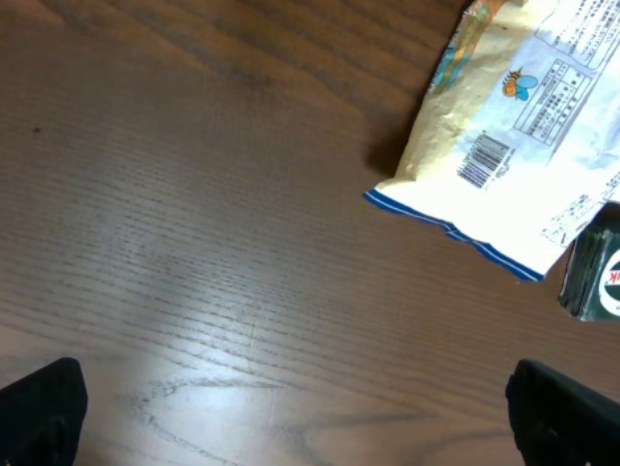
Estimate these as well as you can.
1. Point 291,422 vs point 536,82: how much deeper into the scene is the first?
88 mm
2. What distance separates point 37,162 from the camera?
227 mm
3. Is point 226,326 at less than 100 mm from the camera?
no
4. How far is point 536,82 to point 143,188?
212 mm
